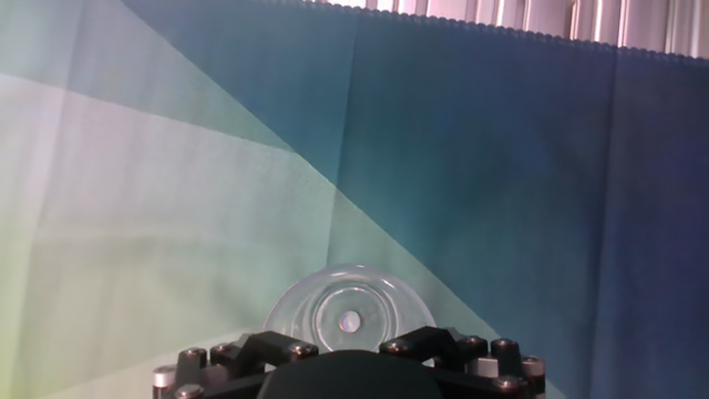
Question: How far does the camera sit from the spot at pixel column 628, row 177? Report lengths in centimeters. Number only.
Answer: 37.5

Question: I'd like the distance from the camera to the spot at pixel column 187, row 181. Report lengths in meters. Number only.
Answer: 0.363

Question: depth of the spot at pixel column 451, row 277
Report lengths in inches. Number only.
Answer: 14.3

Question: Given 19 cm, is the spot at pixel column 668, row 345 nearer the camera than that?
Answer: No.

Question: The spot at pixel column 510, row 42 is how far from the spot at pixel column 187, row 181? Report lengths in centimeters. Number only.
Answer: 26.3

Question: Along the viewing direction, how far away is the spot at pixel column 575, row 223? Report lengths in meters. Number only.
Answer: 0.370

